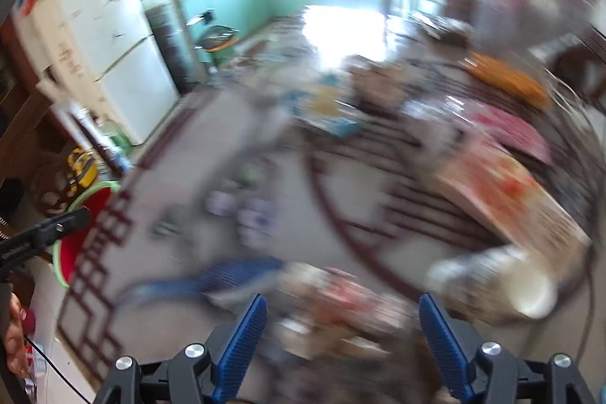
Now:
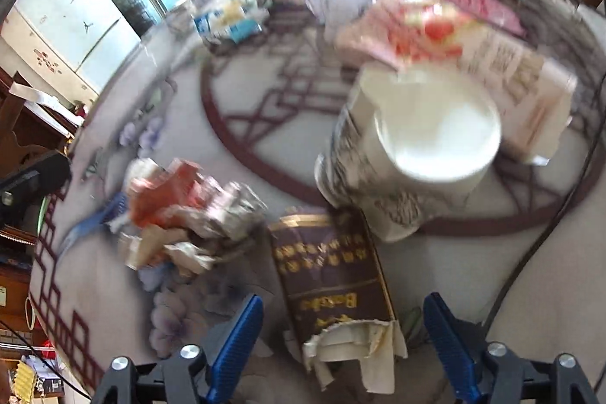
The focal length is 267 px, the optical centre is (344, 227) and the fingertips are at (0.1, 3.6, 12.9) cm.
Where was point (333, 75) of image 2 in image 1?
[433, 203]
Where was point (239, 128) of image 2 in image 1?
[362, 237]
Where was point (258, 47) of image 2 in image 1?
[355, 149]
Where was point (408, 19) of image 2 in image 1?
[494, 174]
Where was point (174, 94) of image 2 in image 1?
[278, 179]
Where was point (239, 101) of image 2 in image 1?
[355, 209]
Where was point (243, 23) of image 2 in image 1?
[343, 121]
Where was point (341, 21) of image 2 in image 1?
[436, 151]
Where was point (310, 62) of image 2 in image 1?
[411, 184]
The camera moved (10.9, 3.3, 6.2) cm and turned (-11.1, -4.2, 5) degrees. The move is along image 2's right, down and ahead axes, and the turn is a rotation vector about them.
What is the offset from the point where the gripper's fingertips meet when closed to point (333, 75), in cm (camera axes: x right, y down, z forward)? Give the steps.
Match in image 1: (433, 203)
Lens distortion: significant, but it mostly cancels in the depth
Corrected for the turn = (433, 203) rotated by (11.1, 4.2, -5) degrees = (455, 139)
Disparity in x = 455 − 333 = 122 px
Pixels from centre = 455 − 344 = 111 px
Depth = (focal length × move right − pixels from centre × move ahead) ÷ disparity = (267 × 10.9 − 111 × 6.2) ÷ 122 = (2910.3 − 688.2) ÷ 122 = 2222.1 ÷ 122 = 18.2 cm
Right of the camera ≈ -0.8 cm
Down from the camera ≈ -11.8 cm
From the fingertips = (right, down, depth) − fingertips = (-0.8, -11.8, 18.2) − (0.1, 3.6, 12.9) = (-0.9, -15.4, 5.3) cm
Between the fingers? no
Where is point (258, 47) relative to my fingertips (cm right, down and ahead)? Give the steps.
Match in image 1: (355, 149)
Lens distortion: too large to triangulate
Depth ≈ 20.0 cm
Right of the camera ≈ -8.1 cm
Down from the camera ≈ -17.0 cm
From the fingertips = (right, down, depth) − fingertips = (-8.1, -17.0, 20.0) − (0.1, 3.6, 12.9) = (-8.2, -20.6, 7.1) cm
Between the fingers? no
